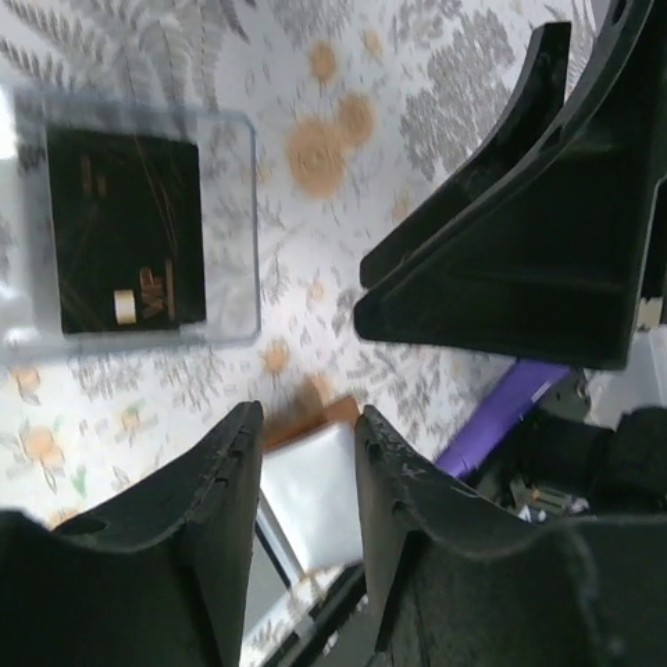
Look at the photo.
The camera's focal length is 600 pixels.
How far are the fingers' ends from the black card at column 125, row 177? Roughly is fine.
156 millimeters
